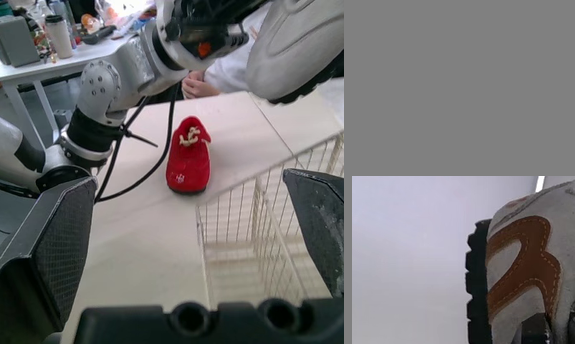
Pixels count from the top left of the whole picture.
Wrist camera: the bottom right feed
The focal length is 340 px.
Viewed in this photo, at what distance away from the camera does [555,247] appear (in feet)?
0.34

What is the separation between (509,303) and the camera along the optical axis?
114 millimetres

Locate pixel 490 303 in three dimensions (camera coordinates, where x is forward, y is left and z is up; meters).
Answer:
(0.127, -0.010, -0.016)

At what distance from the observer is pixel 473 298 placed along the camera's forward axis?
0.16 m

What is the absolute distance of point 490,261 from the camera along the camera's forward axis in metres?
0.14

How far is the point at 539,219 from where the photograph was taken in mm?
118

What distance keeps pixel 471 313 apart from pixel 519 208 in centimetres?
5.2

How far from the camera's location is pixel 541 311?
3.81 inches

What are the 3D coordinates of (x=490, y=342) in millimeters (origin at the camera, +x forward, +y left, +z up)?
(141, -11, -35)

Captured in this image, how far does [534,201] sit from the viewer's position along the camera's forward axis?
13.3 cm

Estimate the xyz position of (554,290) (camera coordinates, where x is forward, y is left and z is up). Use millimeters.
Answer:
(94, -26, -9)

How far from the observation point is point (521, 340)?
0.251 feet

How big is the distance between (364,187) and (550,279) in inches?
31.21

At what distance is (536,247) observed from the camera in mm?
111
